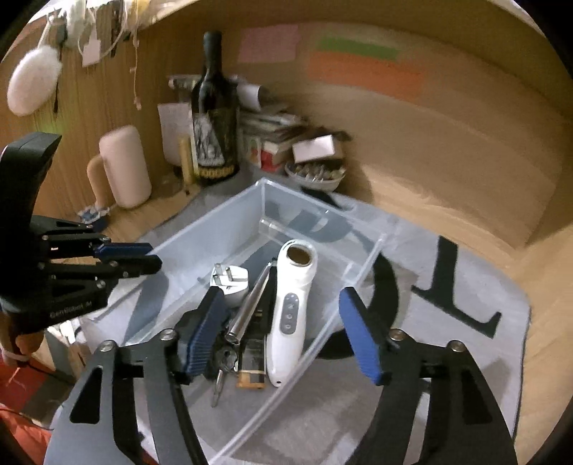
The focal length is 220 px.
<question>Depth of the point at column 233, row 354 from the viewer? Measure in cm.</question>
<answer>That's 17.5 cm.</answer>
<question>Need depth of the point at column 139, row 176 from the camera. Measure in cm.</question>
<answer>Roughly 34.1 cm from the viewpoint.</answer>
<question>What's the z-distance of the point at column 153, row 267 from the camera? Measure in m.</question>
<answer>0.168 m.</answer>
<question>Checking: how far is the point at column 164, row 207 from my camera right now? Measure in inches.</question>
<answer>The point at column 164, row 207 sits about 14.4 in away.</answer>
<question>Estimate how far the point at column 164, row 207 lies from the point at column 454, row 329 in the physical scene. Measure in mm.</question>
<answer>About 495 mm, straight-line.</answer>
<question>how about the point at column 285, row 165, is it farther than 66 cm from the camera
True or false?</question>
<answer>false</answer>
